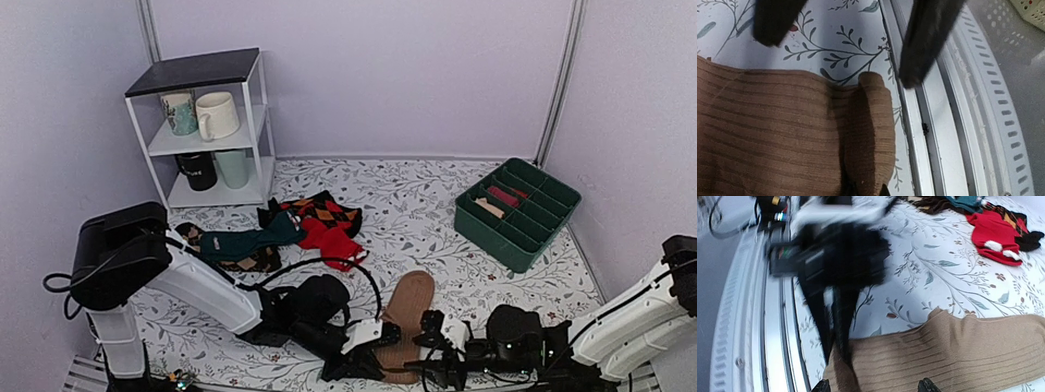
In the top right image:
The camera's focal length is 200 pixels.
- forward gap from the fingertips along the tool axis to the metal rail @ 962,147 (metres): 0.04
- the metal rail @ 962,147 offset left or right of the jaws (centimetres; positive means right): 7
